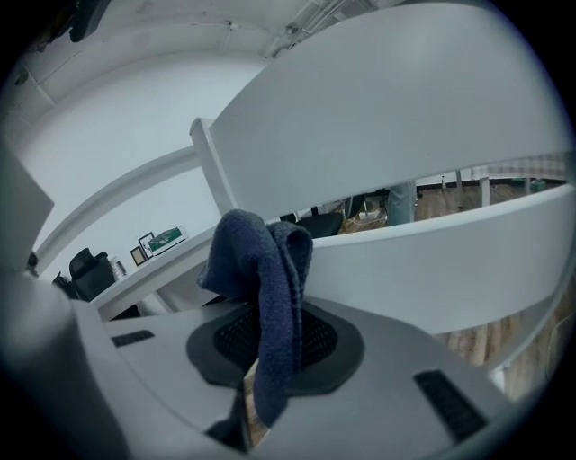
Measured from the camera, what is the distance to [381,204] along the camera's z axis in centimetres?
167.7

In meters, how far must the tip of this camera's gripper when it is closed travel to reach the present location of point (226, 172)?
0.103

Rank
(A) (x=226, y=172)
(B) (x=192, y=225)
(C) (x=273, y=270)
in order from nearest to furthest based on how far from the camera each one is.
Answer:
(C) (x=273, y=270)
(A) (x=226, y=172)
(B) (x=192, y=225)

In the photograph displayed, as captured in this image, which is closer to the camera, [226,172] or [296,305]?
[296,305]

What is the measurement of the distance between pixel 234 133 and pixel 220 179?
36 mm

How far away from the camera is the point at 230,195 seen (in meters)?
0.098

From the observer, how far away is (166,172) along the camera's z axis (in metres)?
0.969

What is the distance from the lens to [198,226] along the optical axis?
1.146 metres

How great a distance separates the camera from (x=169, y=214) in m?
1.009

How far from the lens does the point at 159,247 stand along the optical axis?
17.30 inches

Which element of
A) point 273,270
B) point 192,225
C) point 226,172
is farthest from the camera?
point 192,225

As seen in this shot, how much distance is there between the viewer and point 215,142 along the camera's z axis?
0.088 meters

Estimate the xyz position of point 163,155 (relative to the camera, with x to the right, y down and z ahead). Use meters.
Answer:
(-0.989, -0.620, 0.834)

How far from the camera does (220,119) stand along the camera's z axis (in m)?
0.078

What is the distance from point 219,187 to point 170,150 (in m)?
1.334

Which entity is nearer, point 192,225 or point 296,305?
point 296,305

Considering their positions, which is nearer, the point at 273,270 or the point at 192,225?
the point at 273,270

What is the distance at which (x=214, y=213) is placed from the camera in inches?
48.07

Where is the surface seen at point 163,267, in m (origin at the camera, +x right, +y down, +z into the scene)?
(-0.293, 0.091, 0.267)

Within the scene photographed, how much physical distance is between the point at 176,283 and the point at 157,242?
78.1 cm

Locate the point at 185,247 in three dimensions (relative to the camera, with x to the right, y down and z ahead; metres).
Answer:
(-0.237, 0.042, 0.294)

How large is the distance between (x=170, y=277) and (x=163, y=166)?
4.095 ft

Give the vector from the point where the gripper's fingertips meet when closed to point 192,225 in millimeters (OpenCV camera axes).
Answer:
(-817, -101, 1010)

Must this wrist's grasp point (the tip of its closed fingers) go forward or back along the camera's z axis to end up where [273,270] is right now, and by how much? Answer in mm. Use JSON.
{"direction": "back", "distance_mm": 53}

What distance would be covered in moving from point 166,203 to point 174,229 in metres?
0.806

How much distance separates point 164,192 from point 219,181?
1365mm
